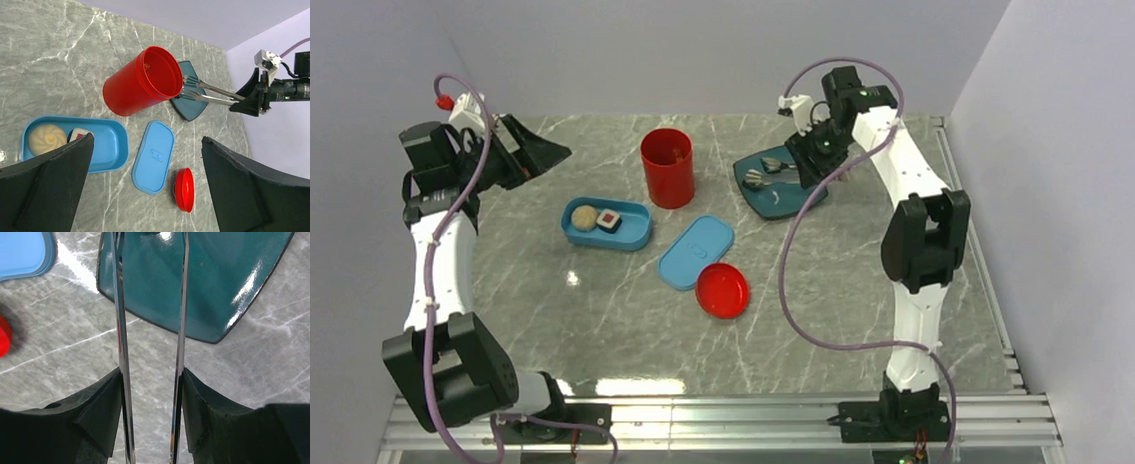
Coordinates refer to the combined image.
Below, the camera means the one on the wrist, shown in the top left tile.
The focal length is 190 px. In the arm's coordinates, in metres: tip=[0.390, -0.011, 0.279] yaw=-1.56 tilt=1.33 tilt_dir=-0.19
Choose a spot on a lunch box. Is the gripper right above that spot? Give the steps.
Lunch box: at (111, 145)
Going straight down, the gripper lands at: (57, 167)
Gap right in the picture ≈ 0.100 m
Gap up in the picture ≈ 0.056 m
Picture right, in the arm's axes = (cos(yaw), sin(yaw)) = (cos(-1.56), sin(-1.56)) = (0.011, -1.000)
Picture up, in the arm's axes = (-sin(yaw), cos(yaw)) = (1.000, 0.011)
Move = gap right * picture right + gap up * picture up = 0.100 * (0.011, -1.000) + 0.056 * (1.000, 0.011) = (0.057, -0.099) m
Goal = tip + move = (0.390, -0.011) + (0.057, -0.099) = (0.447, -0.110) m
Distance to move = sqrt(0.057^2 + (-0.099)^2) = 0.114 m
Lined up (within 0.02 m)? 0.114 >= 0.02, so no
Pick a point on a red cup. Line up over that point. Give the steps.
Red cup: at (141, 82)
Going straight down, the gripper lands at: (57, 167)
Gap right in the picture ≈ 0.080 m
Gap up in the picture ≈ 0.145 m
Picture right, in the arm's axes = (cos(yaw), sin(yaw)) = (cos(-1.56), sin(-1.56)) = (0.011, -1.000)
Picture up, in the arm's axes = (-sin(yaw), cos(yaw)) = (1.000, 0.011)
Move = gap right * picture right + gap up * picture up = 0.080 * (0.011, -1.000) + 0.145 * (1.000, 0.011) = (0.146, -0.078) m
Goal = tip + move = (0.390, -0.011) + (0.146, -0.078) = (0.536, -0.089) m
Distance to move = sqrt(0.146^2 + (-0.078)^2) = 0.166 m
Lined up before moving (within 0.02 m)? 0.166 >= 0.02, so no
